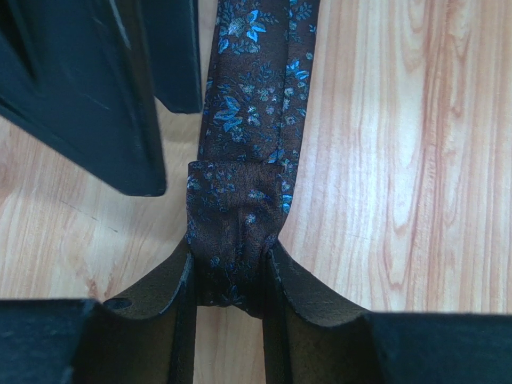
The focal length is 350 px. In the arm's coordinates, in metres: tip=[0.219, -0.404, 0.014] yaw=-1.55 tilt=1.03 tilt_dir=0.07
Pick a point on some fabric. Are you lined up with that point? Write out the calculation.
Fabric: at (242, 172)
Spot straight below the gripper: (232, 239)
Gap right in the picture ≈ 0.005 m
Gap up in the picture ≈ 0.024 m
Picture right, in the arm's axes = (cos(yaw), sin(yaw)) = (cos(-1.55), sin(-1.55)) = (0.021, -1.000)
Picture up, in the arm's axes = (-sin(yaw), cos(yaw)) = (1.000, 0.021)
Move = gap right × picture right + gap up × picture up = 0.005 × (0.021, -1.000) + 0.024 × (1.000, 0.021) = (0.024, -0.004) m
New position = tip + move = (0.219, -0.404) + (0.024, -0.004) = (0.243, -0.408) m
Distance to move = √(0.024² + (-0.004)²) = 0.024 m
Lined up (within 0.02 m)? 0.024 ≥ 0.02, so no
